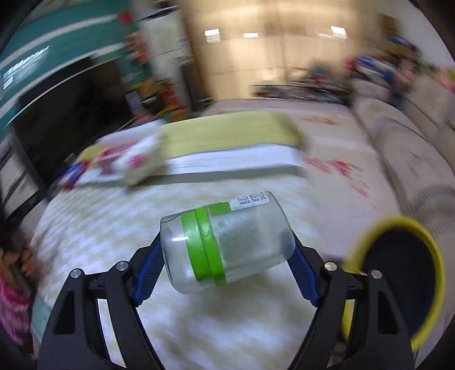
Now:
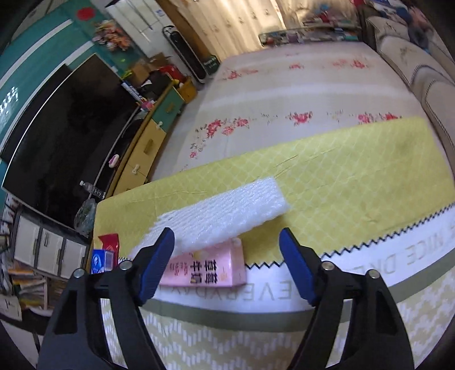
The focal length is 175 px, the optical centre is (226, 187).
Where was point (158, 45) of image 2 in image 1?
[170, 71]
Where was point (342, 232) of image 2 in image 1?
[184, 154]
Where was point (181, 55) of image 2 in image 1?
[184, 86]
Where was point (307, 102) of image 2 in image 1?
hidden
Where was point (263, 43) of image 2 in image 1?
[257, 93]
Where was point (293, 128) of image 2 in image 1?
hidden
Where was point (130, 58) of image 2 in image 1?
[144, 74]
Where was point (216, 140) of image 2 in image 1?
hidden
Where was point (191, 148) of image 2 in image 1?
hidden
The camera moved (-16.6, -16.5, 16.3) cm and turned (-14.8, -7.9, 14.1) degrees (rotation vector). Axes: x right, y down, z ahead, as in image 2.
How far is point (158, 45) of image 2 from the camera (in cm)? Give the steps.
In image 1: (170, 71)
Lens distortion: too large to triangulate
Depth ≈ 148.0 cm
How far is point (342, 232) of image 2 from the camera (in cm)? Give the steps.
In image 1: (184, 154)
Lens distortion: too large to triangulate
Depth ≈ 13.3 cm
